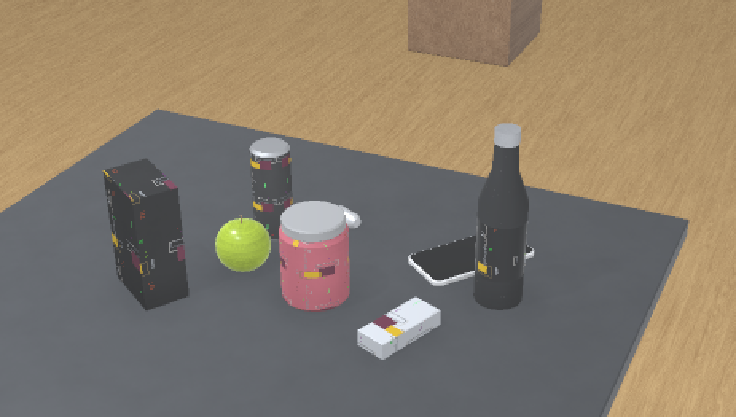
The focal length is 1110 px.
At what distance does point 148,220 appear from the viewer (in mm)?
1312

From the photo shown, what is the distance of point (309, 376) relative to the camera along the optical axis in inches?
49.33

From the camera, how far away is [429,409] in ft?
3.94

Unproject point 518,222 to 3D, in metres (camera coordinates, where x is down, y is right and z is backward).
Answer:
(0.016, 0.176, -1.307)

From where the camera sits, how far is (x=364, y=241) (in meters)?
1.51

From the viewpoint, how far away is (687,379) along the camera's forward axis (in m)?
2.34

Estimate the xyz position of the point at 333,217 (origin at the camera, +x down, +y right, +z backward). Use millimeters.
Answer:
(11, -41, -1333)

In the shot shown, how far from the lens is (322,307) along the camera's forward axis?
135.3 centimetres

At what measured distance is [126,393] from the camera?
122.7 centimetres

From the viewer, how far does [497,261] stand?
1330 mm

